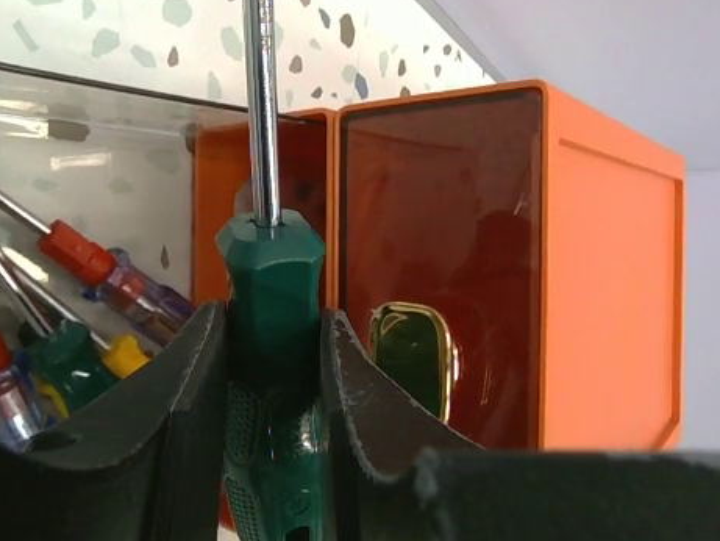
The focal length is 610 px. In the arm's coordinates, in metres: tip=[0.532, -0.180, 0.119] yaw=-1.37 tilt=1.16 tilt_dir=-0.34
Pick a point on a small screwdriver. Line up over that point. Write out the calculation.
Small screwdriver: pixel (153, 307)
Where the gripper would land: (81, 303)
Gap right in the picture ≈ 0.022 m
Gap up in the picture ≈ -0.002 m
Picture right, in the arm's axes = (cos(yaw), sin(yaw)) = (cos(-1.37), sin(-1.37)) = (0.199, -0.980)
Picture up, in the arm's axes = (-sin(yaw), cos(yaw)) = (0.980, 0.199)
Move = gap right × picture right + gap up × picture up = 0.022 × (0.199, -0.980) + (-0.002) × (0.980, 0.199) = (0.002, -0.022) m
Target = tip + move = (0.532, -0.180) + (0.002, -0.022) = (0.534, -0.202) m
Length of the move = √(0.002² + (-0.022)²) = 0.022 m
Lined up already (within 0.02 m)? 0.022 ≥ 0.02, so no
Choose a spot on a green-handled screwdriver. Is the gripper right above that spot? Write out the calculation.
Green-handled screwdriver: pixel (272, 252)
Where the gripper would land: (81, 303)
Gap right in the picture ≈ -0.016 m (as if seen from straight overhead; perspective puts the point's pixel right of the landing spot)
Gap up in the picture ≈ 0.017 m
Picture right, in the arm's axes = (cos(yaw), sin(yaw)) = (cos(-1.37), sin(-1.37)) = (0.199, -0.980)
Picture up, in the arm's axes = (-sin(yaw), cos(yaw)) = (0.980, 0.199)
Move = gap right × picture right + gap up × picture up = -0.016 × (0.199, -0.980) + 0.017 × (0.980, 0.199) = (0.013, 0.019) m
Target = tip + move = (0.532, -0.180) + (0.013, 0.019) = (0.545, -0.161) m
Length of the move = √(0.013² + 0.019²) = 0.023 m
Lined up (within 0.02 m)? 0.023 ≥ 0.02, so no
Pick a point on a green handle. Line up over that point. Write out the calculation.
Green handle: pixel (64, 357)
Where the gripper would land: (81, 303)
Gap right in the picture ≈ -0.011 m
Gap up in the picture ≈ -0.016 m
Picture right, in the arm's axes = (cos(yaw), sin(yaw)) = (cos(-1.37), sin(-1.37)) = (0.199, -0.980)
Picture up, in the arm's axes = (-sin(yaw), cos(yaw)) = (0.980, 0.199)
Move = gap right × picture right + gap up × picture up = -0.011 × (0.199, -0.980) + (-0.016) × (0.980, 0.199) = (-0.018, 0.008) m
Target = tip + move = (0.532, -0.180) + (-0.018, 0.008) = (0.514, -0.172) m
Length of the move = √((-0.018)² + 0.008²) = 0.01970 m
Lined up already (within 0.02 m)? 0.01970 < 0.02, so yes
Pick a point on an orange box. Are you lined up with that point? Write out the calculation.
Orange box: pixel (505, 208)
Where the gripper would land: (81, 303)
Gap right in the picture ≈ 0.055 m
Gap up in the picture ≈ 0.030 m
Picture right, in the arm's axes = (cos(yaw), sin(yaw)) = (cos(-1.37), sin(-1.37)) = (0.199, -0.980)
Picture up, in the arm's axes = (-sin(yaw), cos(yaw)) = (0.980, 0.199)
Move = gap right × picture right + gap up × picture up = 0.055 × (0.199, -0.980) + 0.030 × (0.980, 0.199) = (0.040, -0.048) m
Target = tip + move = (0.532, -0.180) + (0.040, -0.048) = (0.572, -0.228) m
Length of the move = √(0.040² + (-0.048)²) = 0.062 m
Lined up (within 0.02 m)? 0.062 ≥ 0.02, so no
